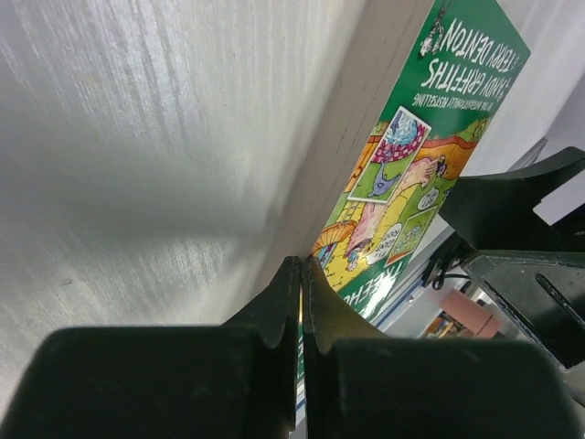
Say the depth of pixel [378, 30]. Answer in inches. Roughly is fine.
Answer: 5 in.
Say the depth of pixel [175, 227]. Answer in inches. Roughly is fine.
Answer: 4 in.
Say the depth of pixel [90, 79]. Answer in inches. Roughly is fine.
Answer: 3 in.
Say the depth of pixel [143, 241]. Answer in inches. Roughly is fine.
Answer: 4 in.
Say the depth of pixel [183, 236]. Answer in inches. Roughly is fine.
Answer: 4 in.
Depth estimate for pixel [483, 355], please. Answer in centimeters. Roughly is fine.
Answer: 3 cm.
